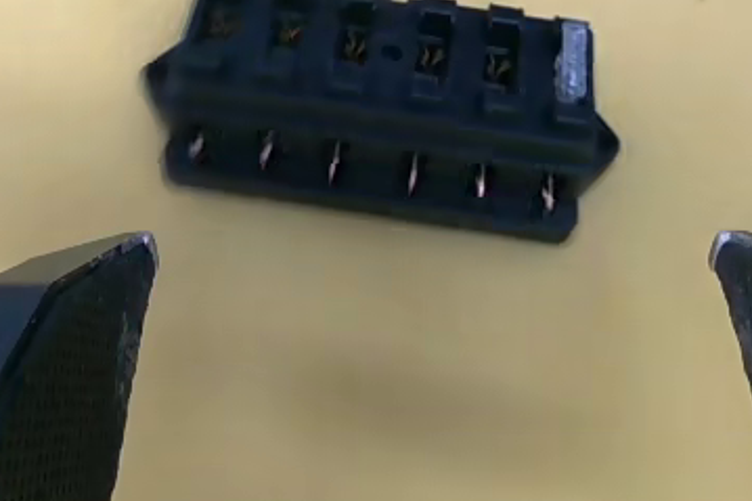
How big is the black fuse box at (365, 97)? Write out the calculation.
Physical size ≈ 10.6 cm
Edges: (152, 64), (616, 137)
Apparent size = √((616 − 152)² + (137 − 64)²) = 470 px
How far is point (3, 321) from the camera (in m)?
0.069
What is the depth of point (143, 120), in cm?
18.8
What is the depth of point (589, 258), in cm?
17.7
